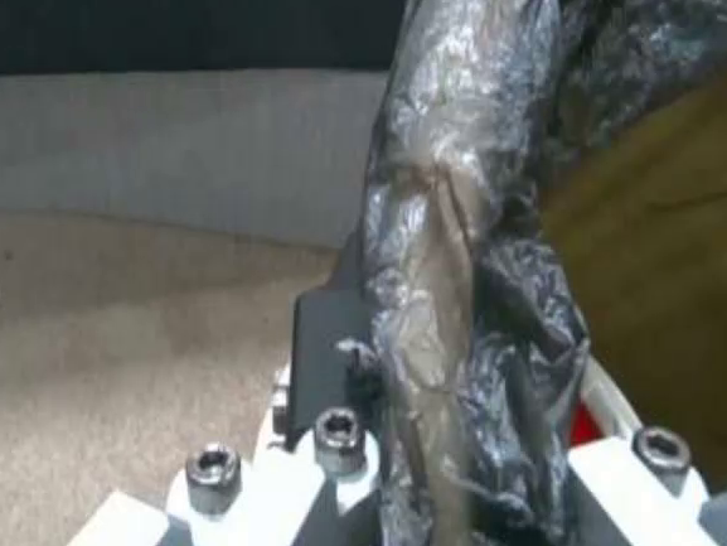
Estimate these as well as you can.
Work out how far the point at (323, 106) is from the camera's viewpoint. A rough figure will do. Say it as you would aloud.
Fifty-three centimetres

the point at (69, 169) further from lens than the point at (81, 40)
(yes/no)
Yes

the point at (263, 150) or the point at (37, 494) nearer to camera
The point at (37, 494)

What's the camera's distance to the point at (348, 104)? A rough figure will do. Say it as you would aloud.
Fifty-three centimetres

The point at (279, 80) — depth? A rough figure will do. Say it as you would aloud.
Fifty-one centimetres

